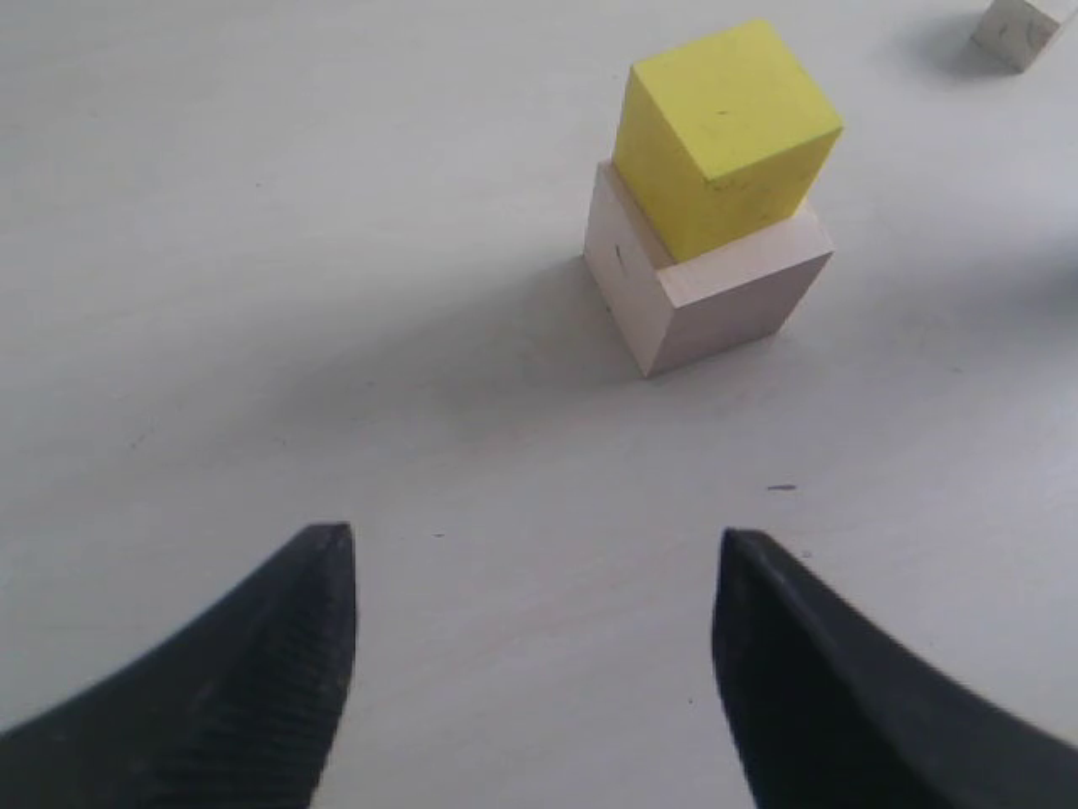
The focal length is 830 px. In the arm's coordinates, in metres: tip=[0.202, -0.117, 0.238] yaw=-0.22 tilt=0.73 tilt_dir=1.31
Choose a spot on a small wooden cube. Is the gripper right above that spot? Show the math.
Small wooden cube: at (731, 295)
Where the gripper would land: (515, 655)
Gap right in the image ≈ 0.090 m
Gap up in the image ≈ 0.145 m
Image right, in the arm's axes = (cos(yaw), sin(yaw)) = (cos(-0.22), sin(-0.22)) = (0.976, -0.218)
Image up, in the arm's axes = (-sin(yaw), cos(yaw)) = (0.218, 0.976)
Move = gap right × image right + gap up × image up = 0.090 × (0.976, -0.218) + 0.145 × (0.218, 0.976) = (0.119, 0.122) m
Goal = tip + move = (0.202, -0.117) + (0.119, 0.122) = (0.321, 0.005) m
Length of the move = √(0.119² + 0.122²) = 0.170 m
Lined up (within 0.02 m)? 0.170 ≥ 0.02, so no
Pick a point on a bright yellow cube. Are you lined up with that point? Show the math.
Bright yellow cube: at (728, 133)
Where the gripper would land: (515, 655)
Gap right in the image ≈ 0.074 m
Gap up in the image ≈ 0.177 m
Image right, in the arm's axes = (cos(yaw), sin(yaw)) = (cos(-0.22), sin(-0.22)) = (0.976, -0.218)
Image up, in the arm's axes = (-sin(yaw), cos(yaw)) = (0.218, 0.976)
Move = gap right × image right + gap up × image up = 0.074 × (0.976, -0.218) + 0.177 × (0.218, 0.976) = (0.111, 0.157) m
Goal = tip + move = (0.202, -0.117) + (0.111, 0.157) = (0.313, 0.040) m
Length of the move = √(0.111² + 0.157²) = 0.192 m
Lined up (within 0.02 m)? 0.192 ≥ 0.02, so no
